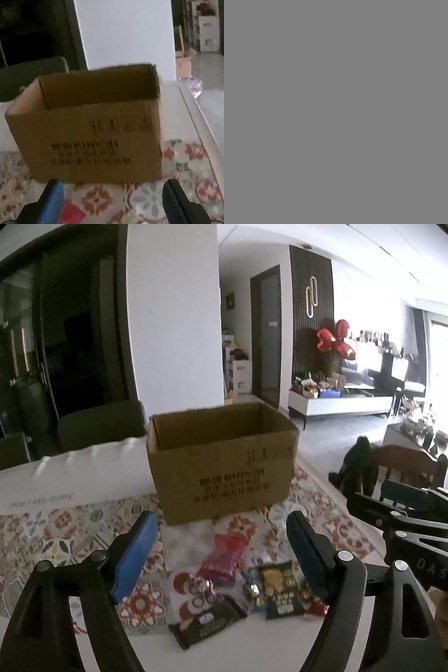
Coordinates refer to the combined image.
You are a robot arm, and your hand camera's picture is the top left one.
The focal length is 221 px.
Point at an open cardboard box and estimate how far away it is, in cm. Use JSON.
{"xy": [92, 128], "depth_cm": 29.4}
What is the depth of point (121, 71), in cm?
39.4
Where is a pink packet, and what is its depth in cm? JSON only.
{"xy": [67, 221], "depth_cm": 28.1}
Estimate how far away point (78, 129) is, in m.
0.299
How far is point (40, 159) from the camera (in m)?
0.347
